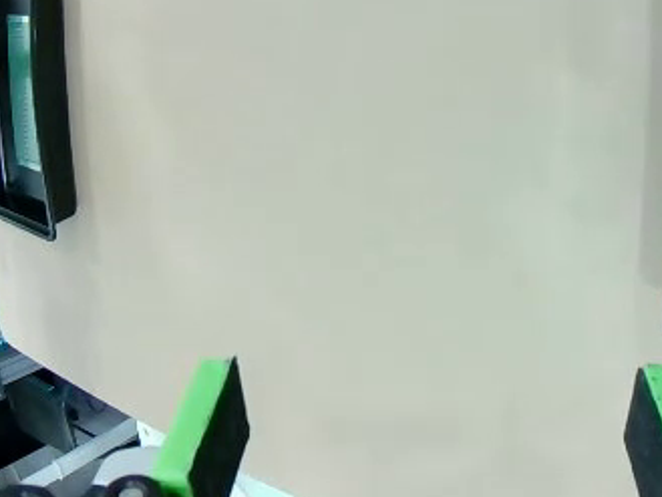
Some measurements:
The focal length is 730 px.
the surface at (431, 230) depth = 33.0 centimeters
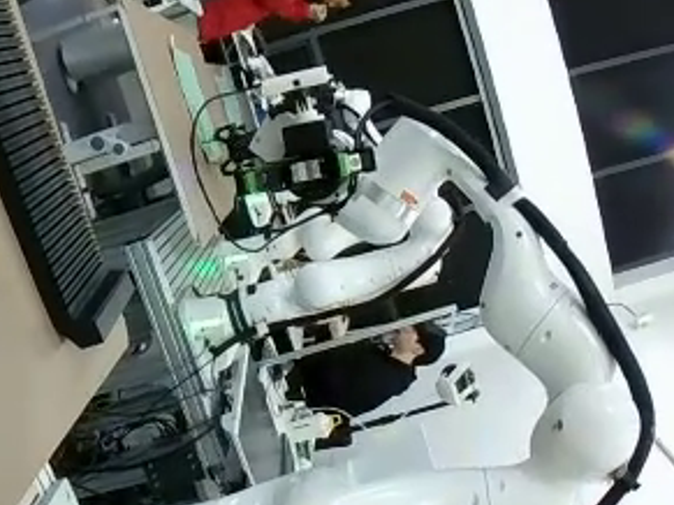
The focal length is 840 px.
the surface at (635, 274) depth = 533.9 centimeters
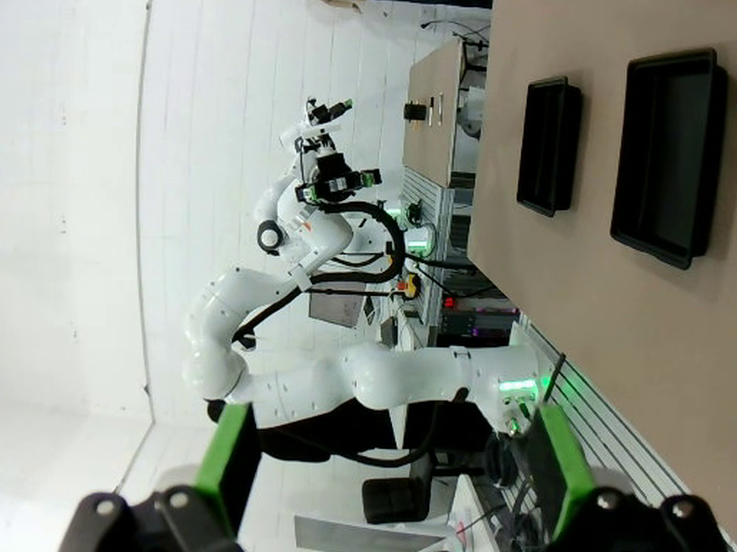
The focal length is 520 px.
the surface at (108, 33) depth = 306.1 centimeters
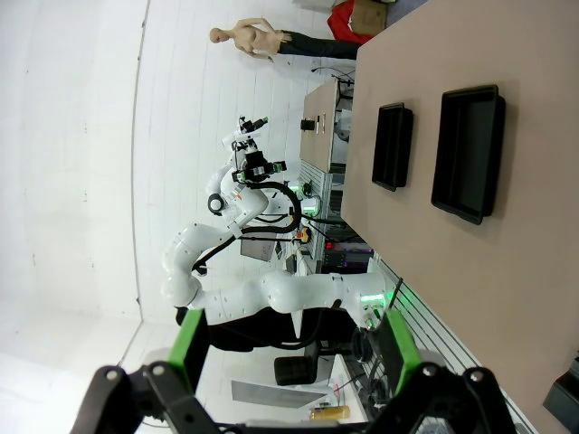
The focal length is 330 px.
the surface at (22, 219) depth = 318.1 centimeters
